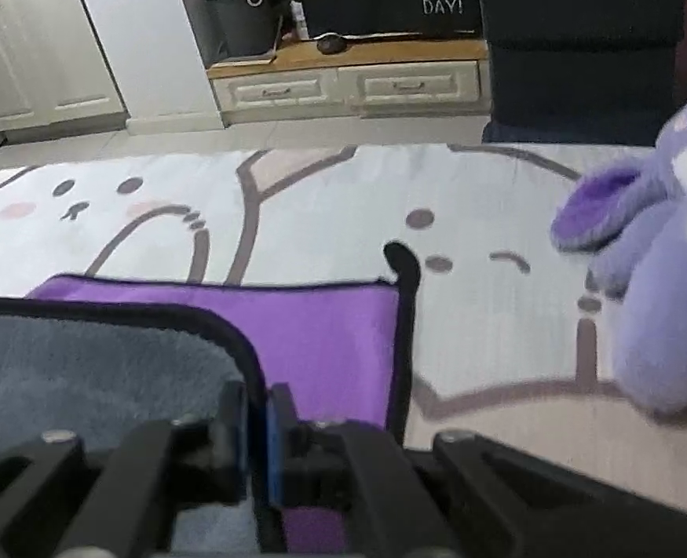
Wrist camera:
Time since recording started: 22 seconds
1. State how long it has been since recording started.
22 seconds
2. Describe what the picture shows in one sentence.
A dark gripper reaches over a table with a cartoon-print cover, where a grey cloth and a purple cloth with black edging lie near a purple plush toy, with cabinets and drawers in the background.
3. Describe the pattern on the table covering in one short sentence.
It is pale with cartoon animal faces and bodies drawn in brownish outlines.
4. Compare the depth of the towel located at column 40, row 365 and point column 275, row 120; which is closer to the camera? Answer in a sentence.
That's the towel located at column 40, row 365.
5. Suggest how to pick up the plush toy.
Grip its soft body gently.
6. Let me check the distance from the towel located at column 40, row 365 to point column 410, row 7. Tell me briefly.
1.90 metres or so.
